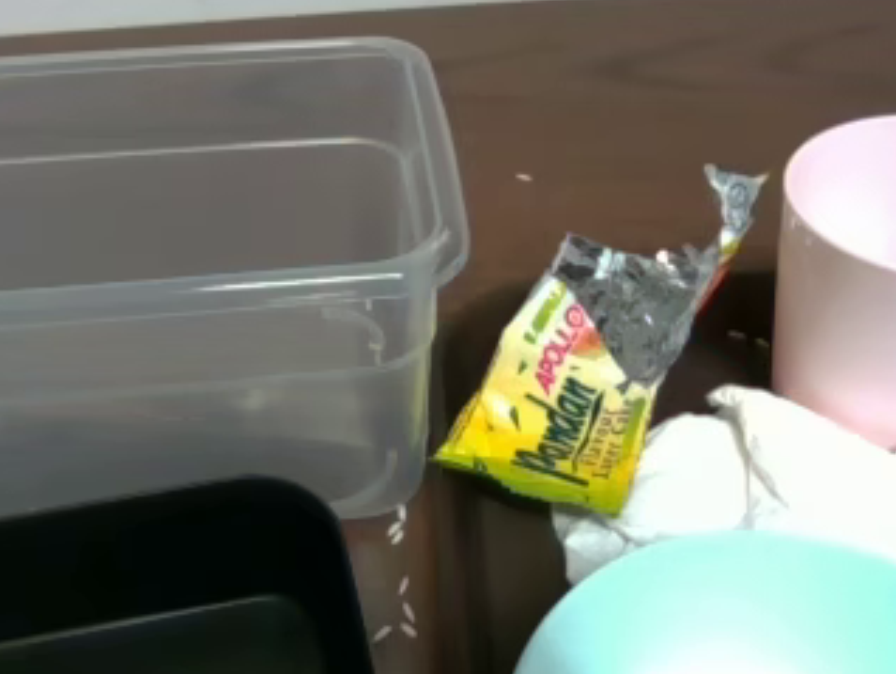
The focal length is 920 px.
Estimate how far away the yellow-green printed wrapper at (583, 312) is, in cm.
29.7
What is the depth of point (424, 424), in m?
0.26
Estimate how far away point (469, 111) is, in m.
0.47
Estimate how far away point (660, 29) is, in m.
0.53
